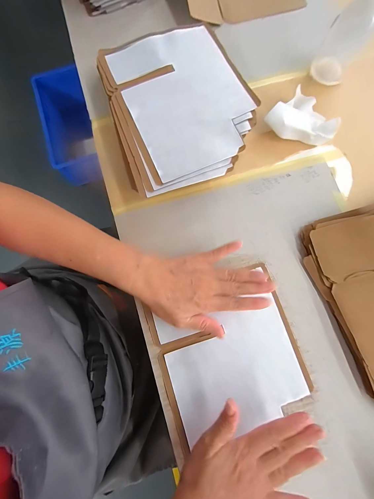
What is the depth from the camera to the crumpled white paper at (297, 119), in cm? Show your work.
Edges: (278, 102), (326, 142)
True span parallel to the image plane ~ 10.5 cm
Apparent span = sqrt((326 - 278)**2 + (142 - 102)**2) = 62 px
Focal length ~ 210 px
Depth = focal length * true span / apparent span = 210 * 10.5 / 62 = 35.6 cm
